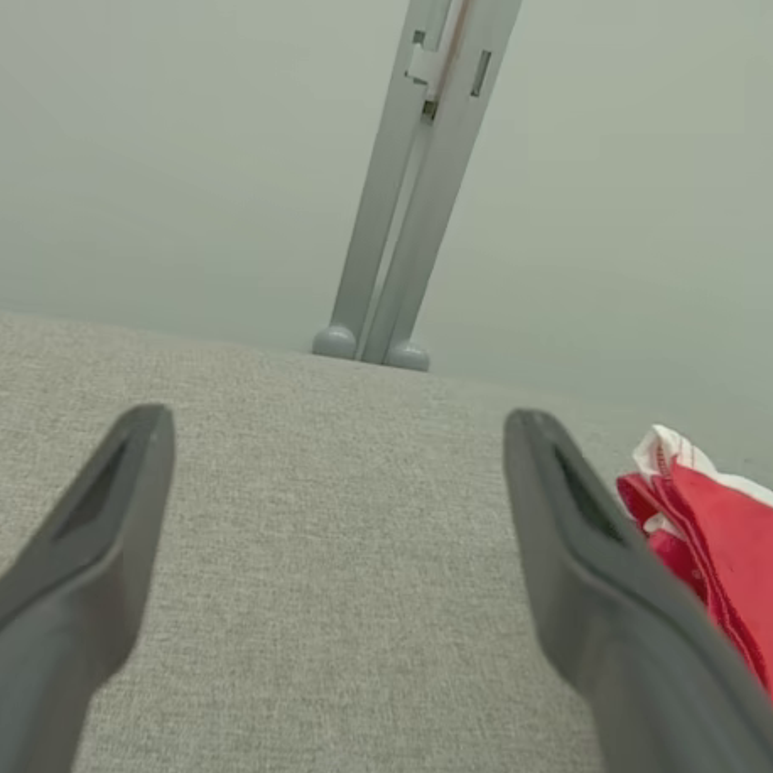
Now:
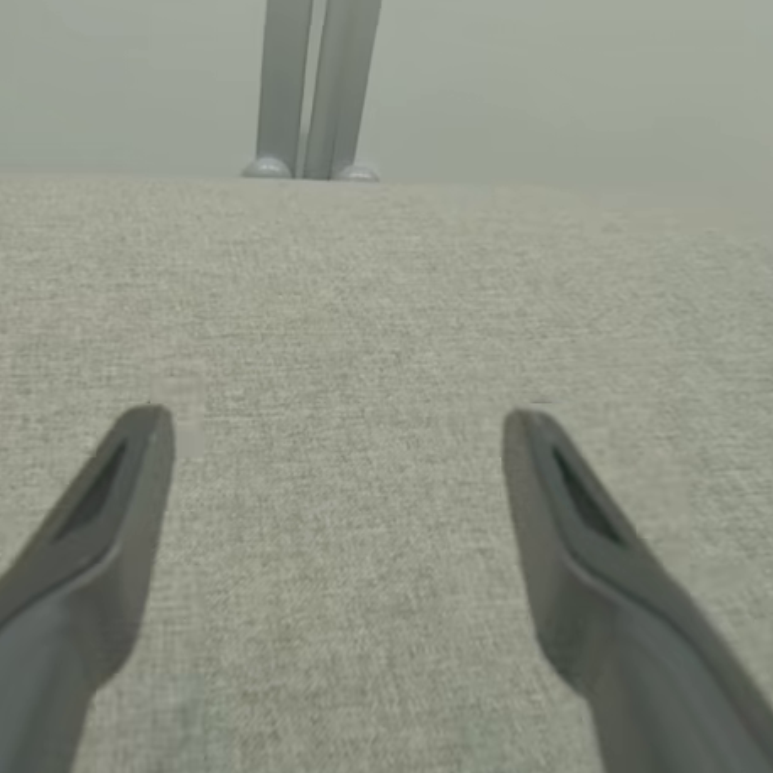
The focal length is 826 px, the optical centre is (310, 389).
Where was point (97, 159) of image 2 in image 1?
[201, 308]
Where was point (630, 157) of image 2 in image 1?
[646, 365]
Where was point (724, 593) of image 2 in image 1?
hidden
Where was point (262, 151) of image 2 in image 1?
[335, 319]
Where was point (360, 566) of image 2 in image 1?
[379, 640]
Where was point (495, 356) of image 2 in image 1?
[488, 522]
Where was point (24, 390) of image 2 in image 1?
[180, 498]
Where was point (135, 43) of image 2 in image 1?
[249, 225]
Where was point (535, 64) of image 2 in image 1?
[571, 281]
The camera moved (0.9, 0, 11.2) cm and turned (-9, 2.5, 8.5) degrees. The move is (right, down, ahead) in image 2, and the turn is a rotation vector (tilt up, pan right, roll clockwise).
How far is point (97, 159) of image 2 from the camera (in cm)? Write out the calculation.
Match in image 1: (201, 308)
Lens distortion: small
Without the rotation = (201, 308) rotated by (9, -2.5, -8.5) degrees = (140, 194)
Shift in x = 140 − 97 = 43 px
Pixels from centre = 140 − 310 = -170 px
Depth = (focal length × move right − pixels from centre × move ahead) ÷ shift = (826 × 0.9 − (-170) × 11.2) ÷ 43 = (743.4 − (-1904)) ÷ 43 = 2647.4 ÷ 43 = 61.6 cm
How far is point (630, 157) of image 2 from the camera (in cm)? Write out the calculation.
Match in image 1: (646, 365)
Lens distortion: small
Without the rotation = (646, 365) rotated by (9, -2.5, -8.5) degrees = (595, 188)
Shift in x = 595 − 630 = -35 px
Pixels from centre = 595 − 310 = 285 px
Depth = (focal length × move right − pixels from centre × move ahead) ÷ shift = (826 × 0.9 − 285 × 11.2) ÷ (-35) = (743.4 − 3192) ÷ (-35) = -2448.6 ÷ (-35) = 70.0 cm
